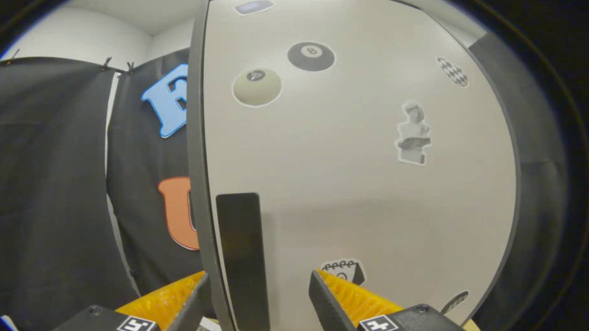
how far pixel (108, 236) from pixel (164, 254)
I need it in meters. ~0.304 metres
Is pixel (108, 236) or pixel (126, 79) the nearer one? Pixel (108, 236)
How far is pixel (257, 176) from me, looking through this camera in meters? ~0.189 metres
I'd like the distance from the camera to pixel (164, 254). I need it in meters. ~0.675 metres
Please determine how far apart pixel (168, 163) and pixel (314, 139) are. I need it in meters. ~0.765 metres
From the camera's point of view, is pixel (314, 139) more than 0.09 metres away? Yes
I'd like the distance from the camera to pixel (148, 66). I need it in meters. ~0.794 metres
